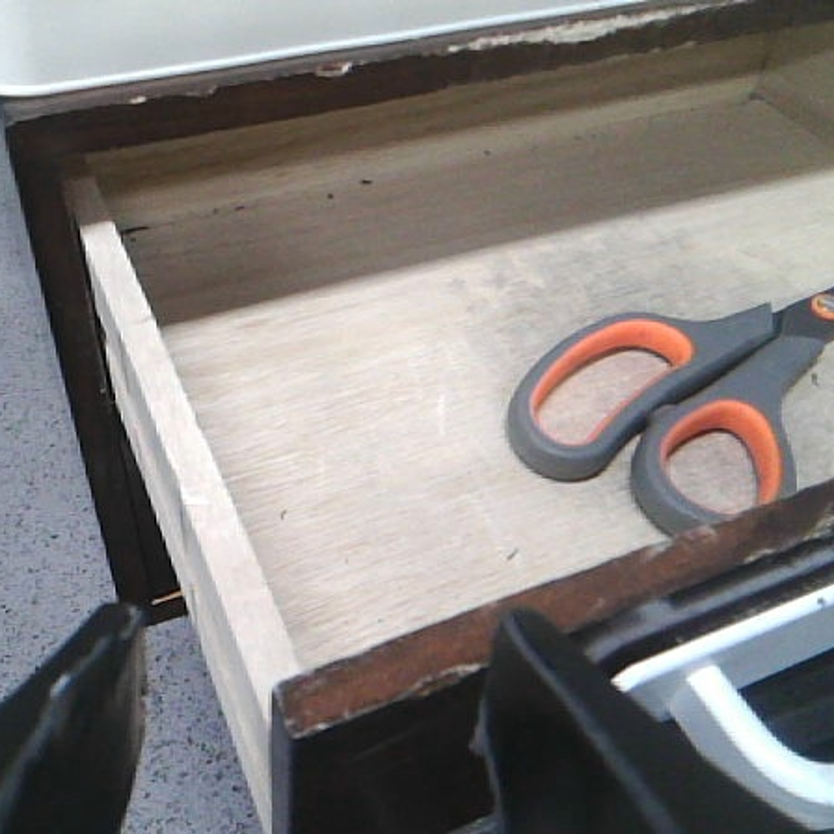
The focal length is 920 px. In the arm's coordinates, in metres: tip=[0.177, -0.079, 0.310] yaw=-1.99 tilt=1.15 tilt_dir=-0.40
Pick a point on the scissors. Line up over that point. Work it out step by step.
Scissors: pixel (730, 376)
Spot straight below the gripper: (318, 777)
Gap right in the image ≈ 0.126 m
Gap up in the image ≈ 0.150 m
Image right, in the arm's axes = (cos(yaw), sin(yaw)) = (cos(-1.99), sin(-1.99)) = (-0.407, -0.913)
Image up, in the arm's axes = (-sin(yaw), cos(yaw)) = (0.913, -0.407)
Move = gap right × image right + gap up × image up = 0.126 × (-0.407, -0.913) + 0.150 × (0.913, -0.407) = (0.086, -0.176) m
Target = tip + move = (0.177, -0.079) + (0.086, -0.176) = (0.263, -0.255) m
Length of the move = √(0.086² + (-0.176)²) = 0.196 m
Lined up already (within 0.02 m)? 0.196 ≥ 0.02, so no
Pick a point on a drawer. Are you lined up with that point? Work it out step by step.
Drawer: pixel (328, 289)
Spot straight below the gripper: (318, 777)
Gap right in the image ≈ 0.002 m
Gap up in the image ≈ 0.197 m
Image right, in the arm's axes = (cos(yaw), sin(yaw)) = (cos(-1.99), sin(-1.99)) = (-0.407, -0.913)
Image up, in the arm's axes = (-sin(yaw), cos(yaw)) = (0.913, -0.407)
Move = gap right × image right + gap up × image up = 0.002 × (-0.407, -0.913) + 0.197 × (0.913, -0.407) = (0.179, -0.082) m
Target = tip + move = (0.177, -0.079) + (0.179, -0.082) = (0.356, -0.161) m
Length of the move = √(0.179² + (-0.082)²) = 0.197 m
Lined up (within 0.02 m)? 0.197 ≥ 0.02, so no
